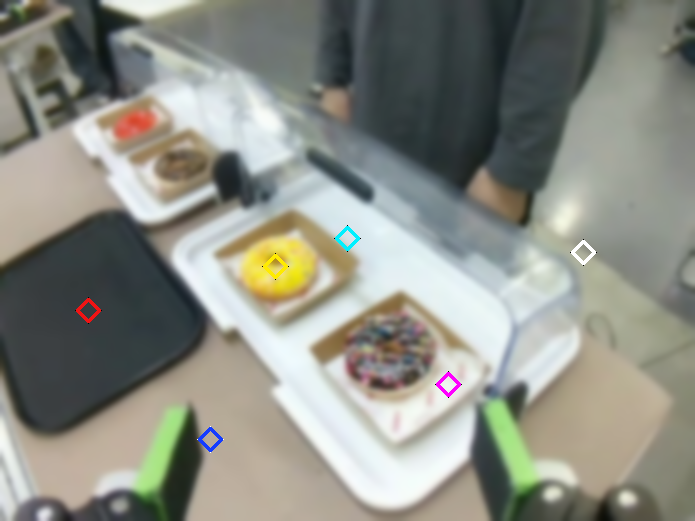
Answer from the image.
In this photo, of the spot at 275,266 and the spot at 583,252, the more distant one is the spot at 583,252.
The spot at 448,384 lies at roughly 50.9 centimetres from the camera.
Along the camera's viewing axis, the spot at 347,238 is 69.1 centimetres out.
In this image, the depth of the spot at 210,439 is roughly 49.4 centimetres.
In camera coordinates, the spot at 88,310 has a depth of 62.4 centimetres.
